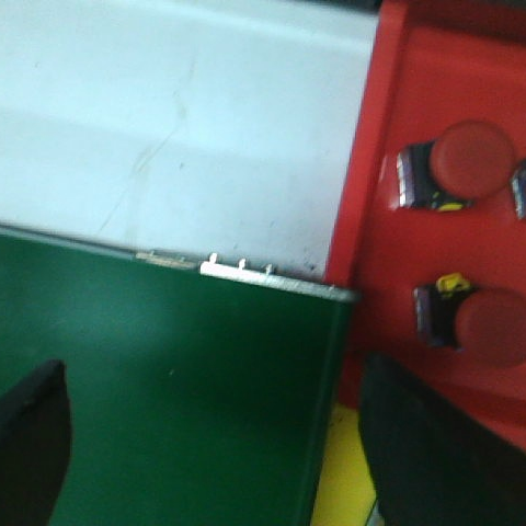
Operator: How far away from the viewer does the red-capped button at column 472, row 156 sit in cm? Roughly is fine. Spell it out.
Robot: twenty-five centimetres
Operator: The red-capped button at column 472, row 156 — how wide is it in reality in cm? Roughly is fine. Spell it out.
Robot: four centimetres
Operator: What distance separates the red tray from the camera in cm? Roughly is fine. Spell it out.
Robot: thirty-two centimetres
